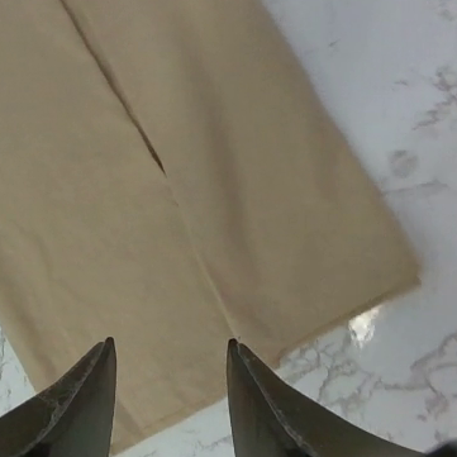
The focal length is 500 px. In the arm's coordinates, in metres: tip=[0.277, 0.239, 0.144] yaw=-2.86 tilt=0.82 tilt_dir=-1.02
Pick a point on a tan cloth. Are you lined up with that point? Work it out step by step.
Tan cloth: at (104, 196)
Where the gripper would land if lowered vertically: (234, 306)
Error right in the image ≈ -0.073 m
Error up in the image ≈ 0.060 m
Image right, in the arm's axes = (cos(yaw), sin(yaw)) = (cos(-2.86), sin(-2.86)) = (-0.961, -0.278)
Image up, in the arm's axes = (-sin(yaw), cos(yaw)) = (0.278, -0.961)
Move = error right × image right + error up × image up = -0.073 × (-0.961, -0.278) + 0.060 × (0.278, -0.961) = (0.087, -0.037) m
New position = tip + move = (0.277, 0.239) + (0.087, -0.037) = (0.364, 0.202) m
Length of the move = √(0.087² + (-0.037)²) = 0.095 m
Lined up (within 0.02 m)? 0.095 ≥ 0.02, so no
